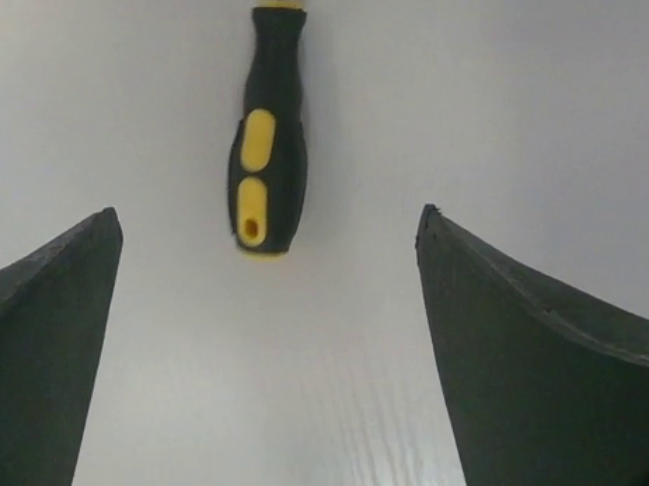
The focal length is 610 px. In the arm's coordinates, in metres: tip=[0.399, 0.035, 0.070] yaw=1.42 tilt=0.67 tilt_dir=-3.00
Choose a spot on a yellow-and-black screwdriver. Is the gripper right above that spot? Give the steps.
Yellow-and-black screwdriver: pixel (267, 160)
Going straight down, the gripper lands at: (302, 168)
Offset right in the image ≈ -0.011 m
Offset up in the image ≈ 0.004 m
Image right, in the arm's axes = (cos(yaw), sin(yaw)) = (cos(1.42), sin(1.42)) = (0.150, 0.989)
Image up, in the arm's axes = (-sin(yaw), cos(yaw)) = (-0.989, 0.150)
Move = offset right × image right + offset up × image up = -0.011 × (0.150, 0.989) + 0.004 × (-0.989, 0.150) = (-0.006, -0.010) m
Target = tip + move = (0.399, 0.035) + (-0.006, -0.010) = (0.393, 0.025) m
Length of the move = √((-0.006)² + (-0.010)²) = 0.012 m
Lined up (within 0.02 m)? 0.012 < 0.02, so yes
